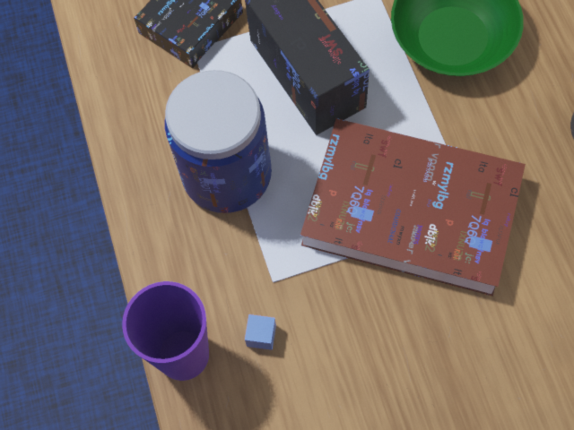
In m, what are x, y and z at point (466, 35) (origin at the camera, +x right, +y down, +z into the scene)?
(0.186, -0.186, 0.994)

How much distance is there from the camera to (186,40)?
974 mm

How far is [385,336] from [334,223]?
11.4 cm

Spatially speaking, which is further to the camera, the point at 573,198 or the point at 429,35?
the point at 429,35

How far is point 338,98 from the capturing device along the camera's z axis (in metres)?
0.915

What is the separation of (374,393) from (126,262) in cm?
26.5

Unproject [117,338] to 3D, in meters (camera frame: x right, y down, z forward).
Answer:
(-0.275, 0.200, 1.552)

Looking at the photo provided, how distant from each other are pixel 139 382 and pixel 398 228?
764 mm

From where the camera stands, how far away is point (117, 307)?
5.157 ft

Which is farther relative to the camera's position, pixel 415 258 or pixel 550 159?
pixel 550 159

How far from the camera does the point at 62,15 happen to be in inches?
40.44

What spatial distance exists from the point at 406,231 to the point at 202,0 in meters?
0.327

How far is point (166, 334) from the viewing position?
87.7 centimetres

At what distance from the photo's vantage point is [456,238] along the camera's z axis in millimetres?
880

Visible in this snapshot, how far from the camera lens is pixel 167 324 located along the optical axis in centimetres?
86.2

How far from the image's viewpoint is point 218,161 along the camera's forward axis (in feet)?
2.706

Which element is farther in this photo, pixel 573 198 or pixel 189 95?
pixel 573 198

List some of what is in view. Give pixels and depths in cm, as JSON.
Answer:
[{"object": "bowl", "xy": [457, 33], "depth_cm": 99.5}, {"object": "box", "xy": [309, 59], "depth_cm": 90.3}]
